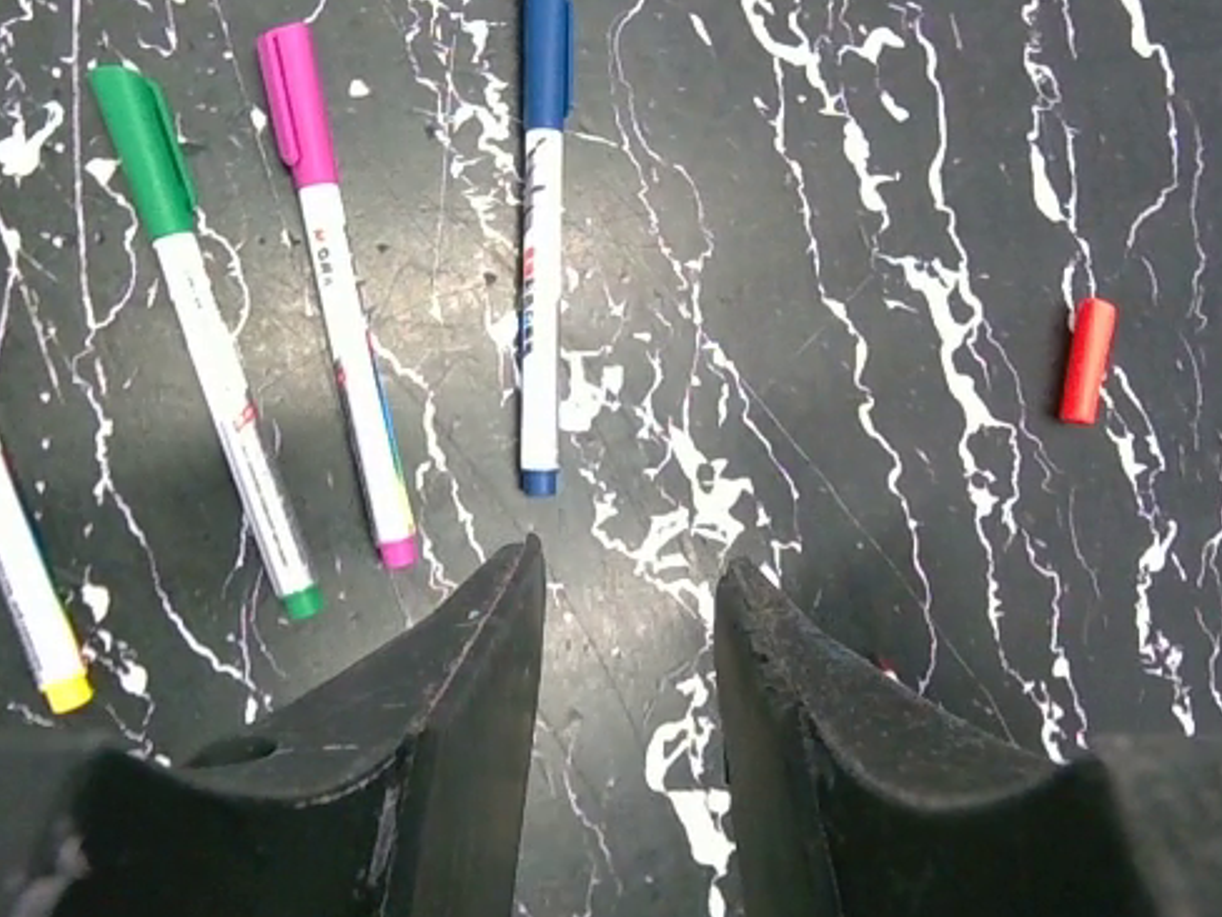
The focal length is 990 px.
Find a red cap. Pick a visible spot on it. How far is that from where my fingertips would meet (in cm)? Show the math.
Where the fingertips would meet: at (624, 570), depth ≈ 14.9 cm
Red cap: at (1085, 359), depth ≈ 33.1 cm
Ahead = object depth - fingertip depth = 33.1 - 14.9 = 18.2 cm
Right of the fingertips ≈ 15.4 cm
Down from the fingertips ≈ -4.8 cm
Total distance = sqrt(ahead^2 + right^2 + down^2) = sqrt(18.2^2 + 15.4^2 + (-4.8)^2) = 24.3 cm
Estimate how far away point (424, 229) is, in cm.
26.5
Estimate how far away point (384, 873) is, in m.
0.062
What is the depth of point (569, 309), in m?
0.279
